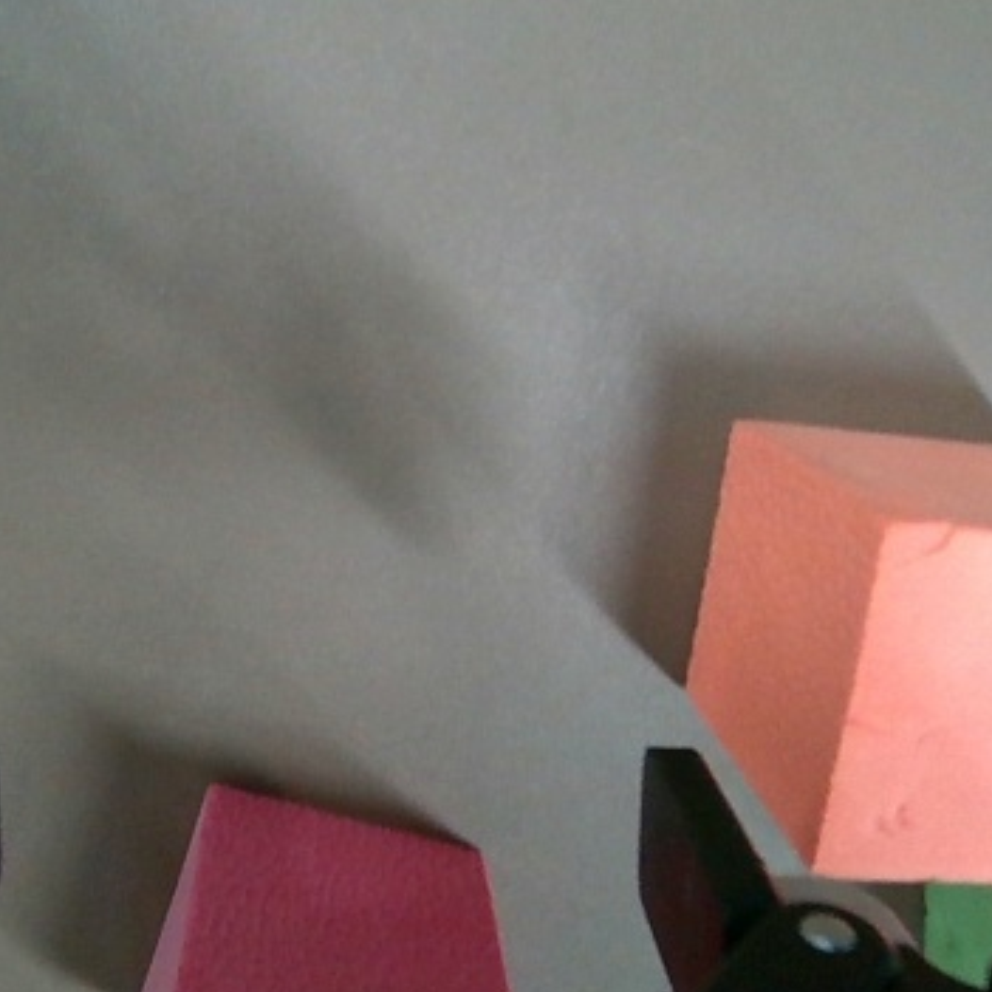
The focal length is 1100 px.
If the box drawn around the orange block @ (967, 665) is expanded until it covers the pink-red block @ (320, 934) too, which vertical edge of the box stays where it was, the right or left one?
right
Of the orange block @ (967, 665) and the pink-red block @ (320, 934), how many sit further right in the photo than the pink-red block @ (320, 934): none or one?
one
